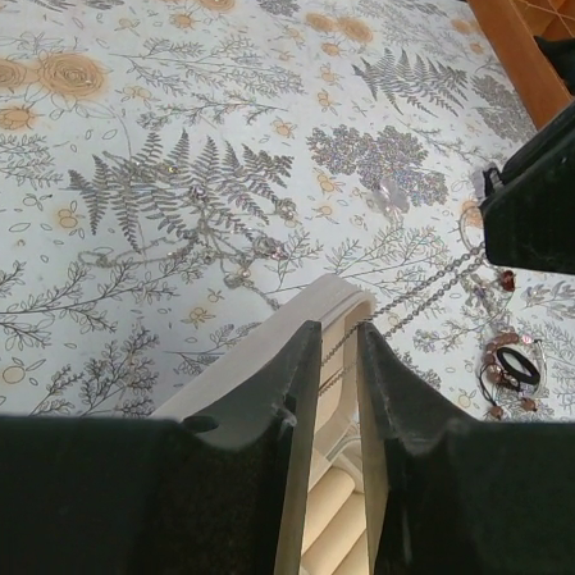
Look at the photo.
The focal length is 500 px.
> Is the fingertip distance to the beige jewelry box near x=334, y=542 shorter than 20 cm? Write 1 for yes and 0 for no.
1
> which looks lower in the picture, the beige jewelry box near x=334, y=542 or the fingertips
the beige jewelry box near x=334, y=542
